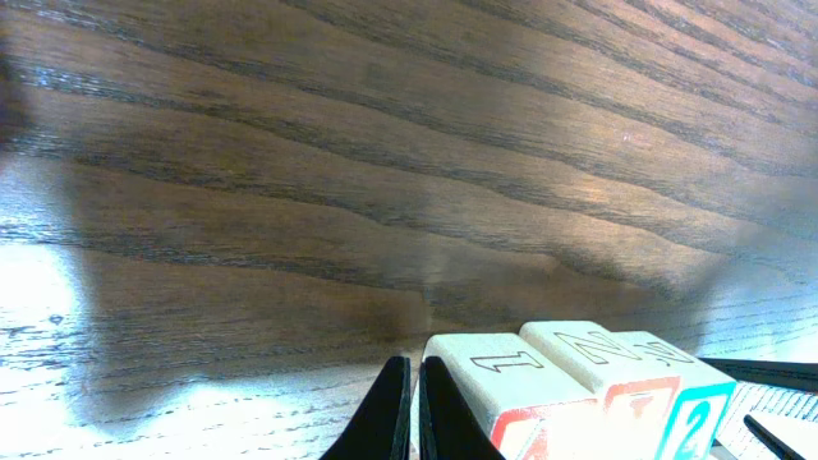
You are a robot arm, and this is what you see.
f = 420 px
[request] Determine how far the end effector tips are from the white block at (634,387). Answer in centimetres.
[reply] 5.6
